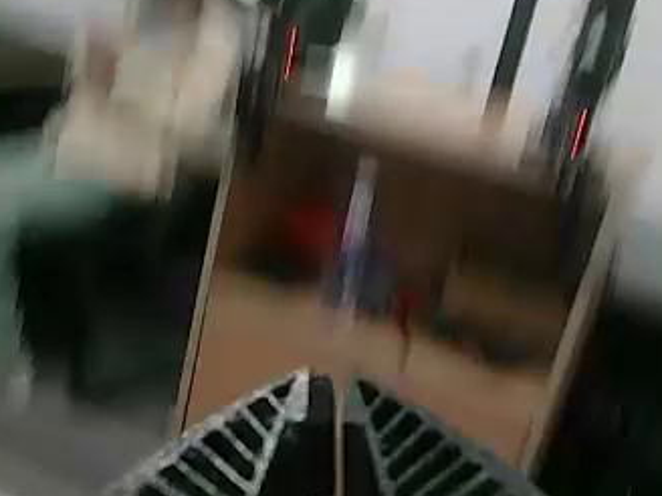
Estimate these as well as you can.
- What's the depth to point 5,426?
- about 199.9 centimetres
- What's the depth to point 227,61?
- about 182.2 centimetres
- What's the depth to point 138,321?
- about 222.0 centimetres
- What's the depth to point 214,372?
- about 144.3 centimetres
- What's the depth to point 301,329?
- about 139.8 centimetres
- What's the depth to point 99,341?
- about 215.1 centimetres
